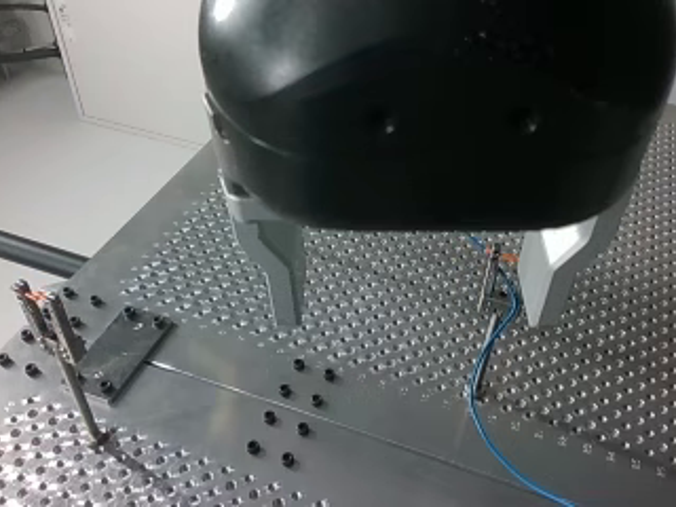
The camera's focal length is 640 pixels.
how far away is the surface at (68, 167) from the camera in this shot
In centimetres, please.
That's 201 centimetres.
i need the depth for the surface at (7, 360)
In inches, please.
It's about 23 inches away.
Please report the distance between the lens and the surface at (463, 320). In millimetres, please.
Around 632 millimetres.
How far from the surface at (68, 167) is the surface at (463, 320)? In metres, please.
Straight line: 1.70 metres.
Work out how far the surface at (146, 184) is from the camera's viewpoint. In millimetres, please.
Roughly 1959 millimetres.
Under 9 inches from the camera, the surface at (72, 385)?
Nope.
